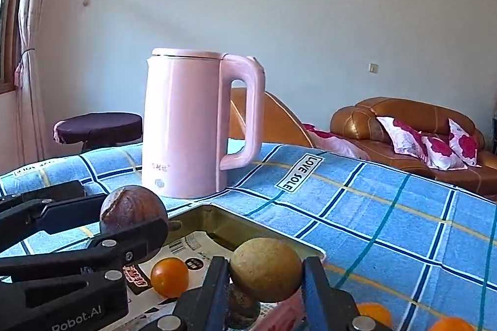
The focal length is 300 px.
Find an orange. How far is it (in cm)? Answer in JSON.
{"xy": [444, 326], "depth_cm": 18.9}
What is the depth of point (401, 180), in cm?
43.2
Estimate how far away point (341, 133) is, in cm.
242.8
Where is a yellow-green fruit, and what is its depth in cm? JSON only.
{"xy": [265, 266], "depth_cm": 11.0}
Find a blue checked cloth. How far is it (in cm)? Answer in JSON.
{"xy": [419, 246], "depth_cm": 33.4}
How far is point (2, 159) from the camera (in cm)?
142.4
